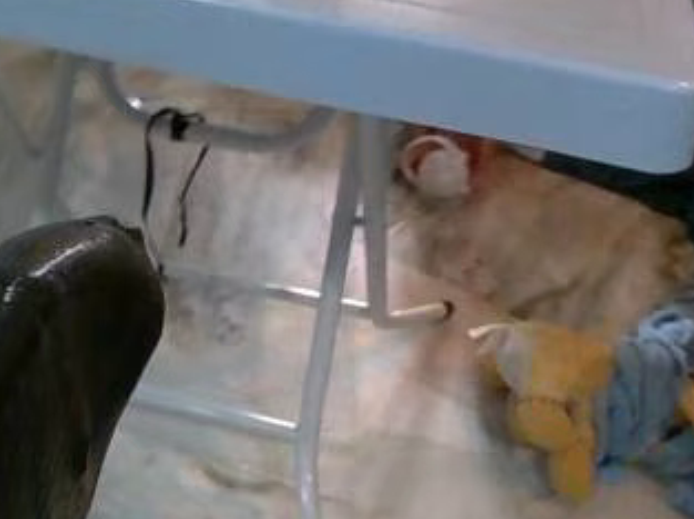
Q1. Give me the depth of the spot at (440, 444).
(A) 634 mm (B) 1133 mm (C) 2025 mm
A1. B

Q2. Give me the depth of the spot at (116, 402).
(A) 49 mm (B) 94 mm
A2. B

Q3. Give me the depth of the spot at (72, 300).
(A) 13 mm (B) 24 mm (C) 44 mm (D) 80 mm
A3. D

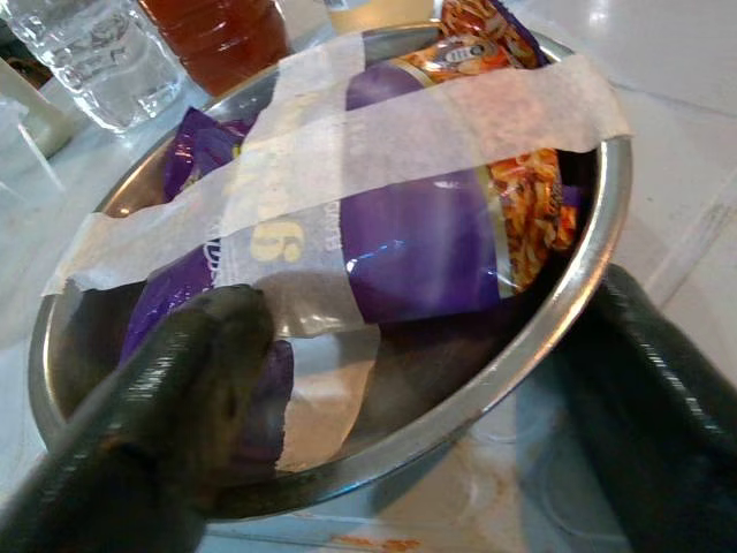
Q4. Give me the depth of the spot at (229, 248).
(A) 112 mm (B) 78 mm (C) 161 mm
A4. A

Q5. Give me the depth of the spot at (584, 266).
(A) 79 mm (B) 39 mm (C) 19 mm (D) 160 mm
A5. A

Q6. Give me the depth of the spot at (337, 61).
(A) 82 mm (B) 44 mm (C) 151 mm
A6. C

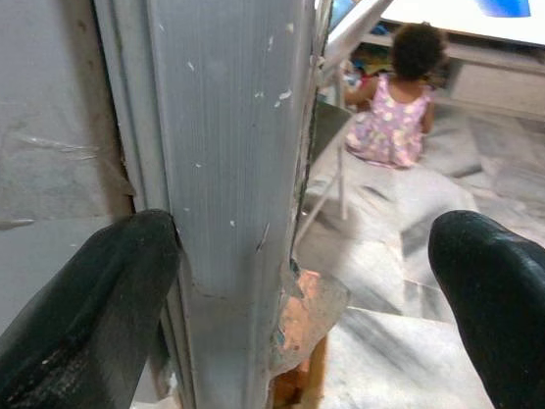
Q7. Give me the depth of the spot at (149, 277).
(A) 83 mm (B) 51 mm (C) 137 mm (D) 225 mm
A7. A

Q8. Give me the depth of the spot at (166, 406).
(A) 379 mm (B) 178 mm
A8. B

Q9. Give me the depth of the spot at (259, 28).
(A) 23 mm (B) 41 mm (C) 75 mm
A9. C

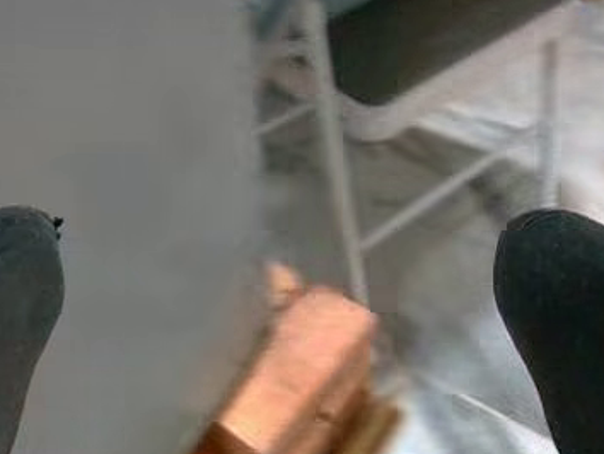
Q10. Give me the depth of the spot at (350, 395).
(A) 386 mm (B) 92 mm (C) 188 mm (D) 793 mm
A10. D

Q11. Give me the depth of the spot at (569, 197).
(A) 4465 mm (B) 579 mm (C) 1144 mm (D) 2260 mm
A11. C

Q12. Give me the depth of the spot at (285, 331).
(A) 499 mm (B) 750 mm
A12. B

